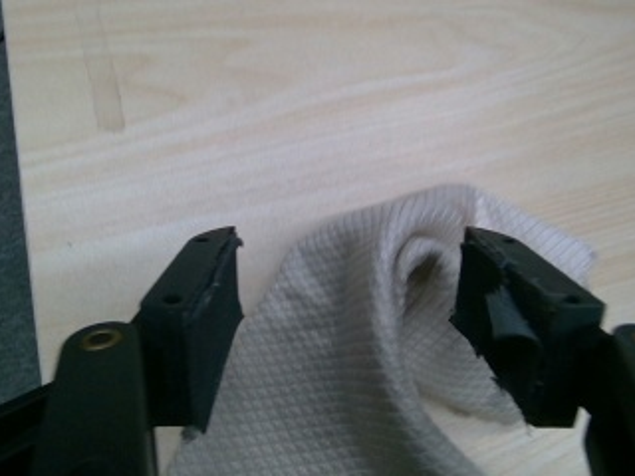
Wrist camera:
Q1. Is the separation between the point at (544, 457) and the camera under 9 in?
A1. yep

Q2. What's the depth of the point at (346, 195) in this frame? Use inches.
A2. about 6.1 in

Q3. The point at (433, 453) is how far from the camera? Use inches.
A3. about 4.1 in

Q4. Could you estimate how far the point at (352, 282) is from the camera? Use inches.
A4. about 5.3 in

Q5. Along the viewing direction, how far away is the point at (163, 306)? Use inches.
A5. about 2.8 in

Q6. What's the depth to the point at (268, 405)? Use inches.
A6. about 4.3 in

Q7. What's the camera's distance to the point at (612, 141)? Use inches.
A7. about 7.1 in

